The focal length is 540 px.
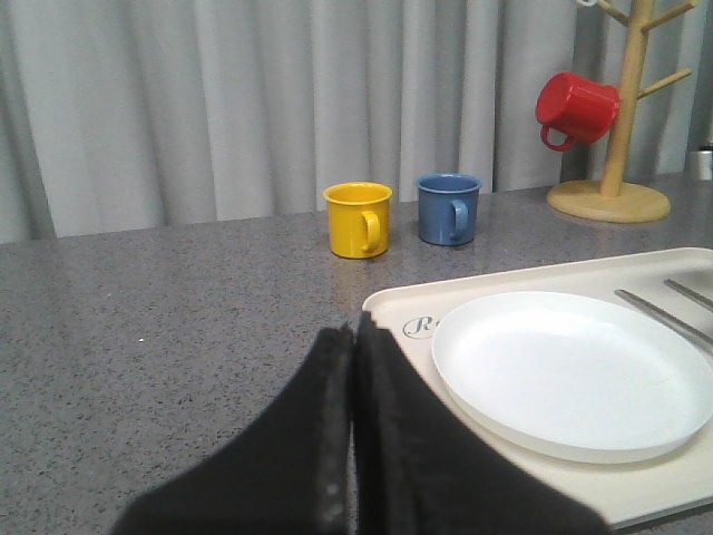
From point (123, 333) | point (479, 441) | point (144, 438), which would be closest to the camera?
point (479, 441)

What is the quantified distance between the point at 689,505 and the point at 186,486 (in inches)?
12.57

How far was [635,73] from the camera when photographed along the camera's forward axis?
685 mm

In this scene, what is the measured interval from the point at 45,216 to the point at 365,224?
1.402 feet

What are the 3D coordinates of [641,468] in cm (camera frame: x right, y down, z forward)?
(16.4, 13.1, 31.8)

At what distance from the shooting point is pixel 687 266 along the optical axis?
22.23 inches

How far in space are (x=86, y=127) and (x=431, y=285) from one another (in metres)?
0.458

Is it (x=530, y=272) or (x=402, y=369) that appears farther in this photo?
(x=530, y=272)

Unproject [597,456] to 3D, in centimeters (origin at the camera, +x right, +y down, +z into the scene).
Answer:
(13.8, 12.2, 31.6)

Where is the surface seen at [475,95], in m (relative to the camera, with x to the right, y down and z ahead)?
(0.165, -0.206, 0.767)

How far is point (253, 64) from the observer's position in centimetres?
68.6

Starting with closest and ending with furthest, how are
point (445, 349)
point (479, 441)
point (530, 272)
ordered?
point (479, 441)
point (445, 349)
point (530, 272)

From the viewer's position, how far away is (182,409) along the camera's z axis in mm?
382

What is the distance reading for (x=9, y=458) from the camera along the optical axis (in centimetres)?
34.4

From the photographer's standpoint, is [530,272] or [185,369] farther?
[530,272]

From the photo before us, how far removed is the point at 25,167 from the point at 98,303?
266mm

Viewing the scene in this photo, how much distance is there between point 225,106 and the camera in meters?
0.694

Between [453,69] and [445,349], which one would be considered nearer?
[445,349]

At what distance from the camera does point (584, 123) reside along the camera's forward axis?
670mm

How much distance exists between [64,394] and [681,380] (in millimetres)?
438

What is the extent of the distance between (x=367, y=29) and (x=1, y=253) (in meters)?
0.531

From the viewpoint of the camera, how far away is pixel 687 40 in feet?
2.656

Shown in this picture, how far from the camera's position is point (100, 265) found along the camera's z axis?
24.33 inches
